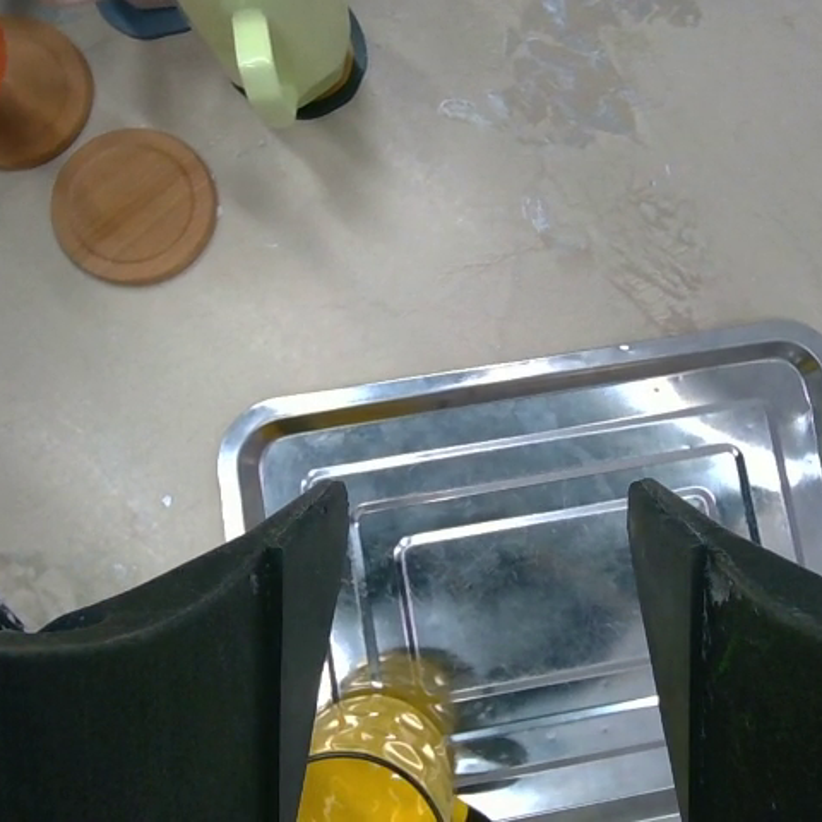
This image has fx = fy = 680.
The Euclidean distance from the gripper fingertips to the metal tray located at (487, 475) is 0.222 m.
